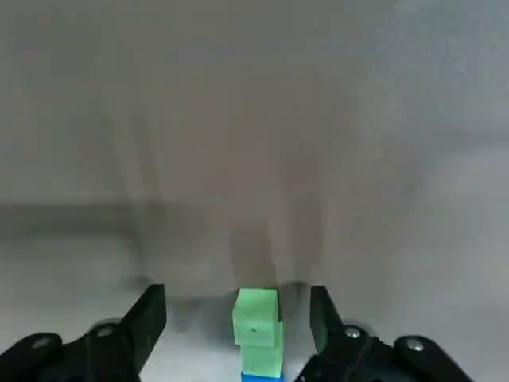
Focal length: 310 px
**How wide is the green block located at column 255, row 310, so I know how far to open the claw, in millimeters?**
In reality, the green block located at column 255, row 310 is 21 mm wide.

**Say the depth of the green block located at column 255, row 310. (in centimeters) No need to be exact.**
From where the picture was taken, the green block located at column 255, row 310 is about 15 cm away.

